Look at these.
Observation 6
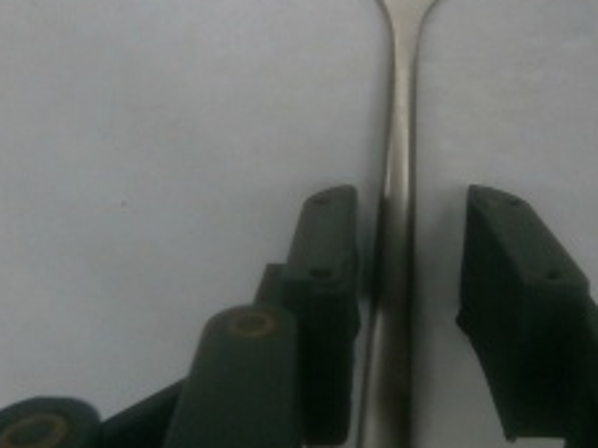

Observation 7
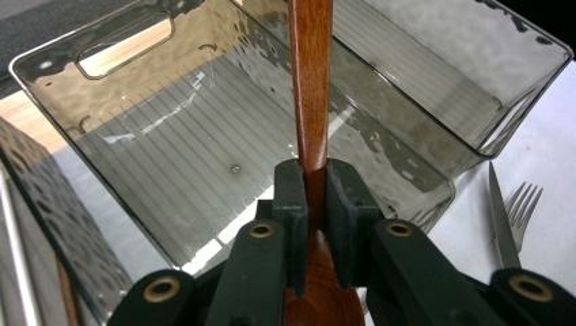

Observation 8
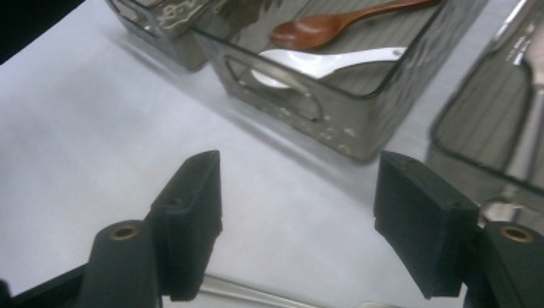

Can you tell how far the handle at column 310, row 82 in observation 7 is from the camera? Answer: 86 millimeters.
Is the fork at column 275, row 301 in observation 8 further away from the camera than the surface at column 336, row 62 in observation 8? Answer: No.
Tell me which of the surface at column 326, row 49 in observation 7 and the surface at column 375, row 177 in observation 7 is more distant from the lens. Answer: The surface at column 375, row 177 in observation 7.
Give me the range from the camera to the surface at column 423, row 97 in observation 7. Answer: 306 millimeters.
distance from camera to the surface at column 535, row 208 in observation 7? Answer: 270 millimeters.
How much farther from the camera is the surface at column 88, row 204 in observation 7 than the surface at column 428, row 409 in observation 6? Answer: 112 millimeters.
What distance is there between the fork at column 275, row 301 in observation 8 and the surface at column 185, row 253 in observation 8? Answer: 141 millimeters.
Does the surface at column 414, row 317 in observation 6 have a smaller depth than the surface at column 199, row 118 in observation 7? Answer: Yes.
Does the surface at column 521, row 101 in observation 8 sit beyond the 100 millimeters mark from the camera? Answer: Yes.
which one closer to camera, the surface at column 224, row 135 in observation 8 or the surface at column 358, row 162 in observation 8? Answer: The surface at column 358, row 162 in observation 8.
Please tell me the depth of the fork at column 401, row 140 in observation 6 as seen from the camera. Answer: 106 millimeters.
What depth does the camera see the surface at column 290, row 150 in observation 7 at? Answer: 266 millimeters.
